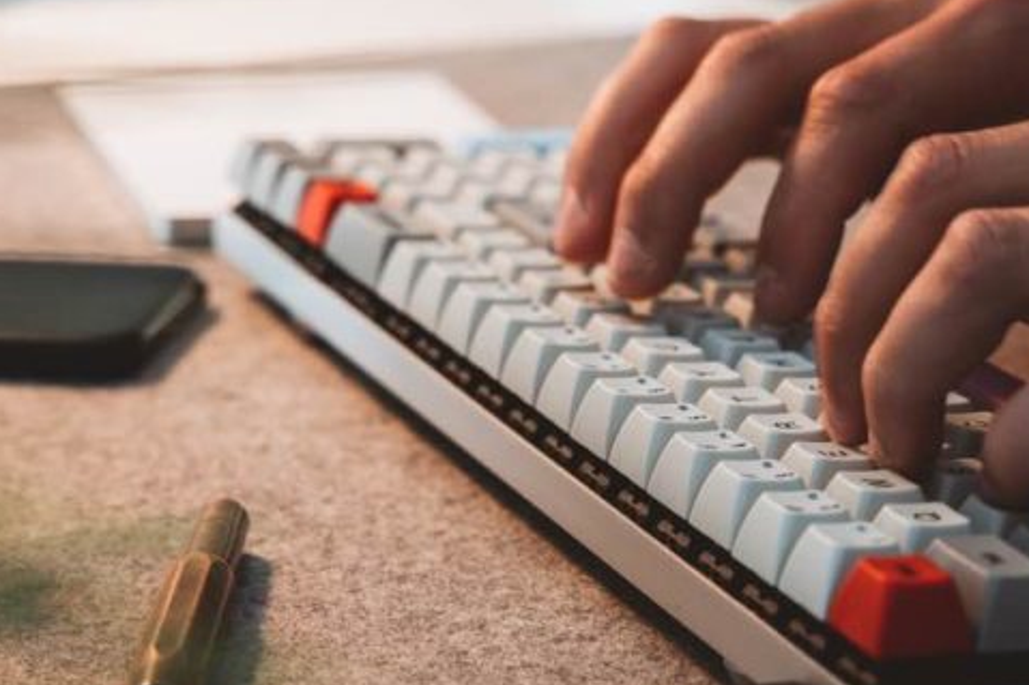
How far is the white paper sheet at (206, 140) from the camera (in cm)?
97.8
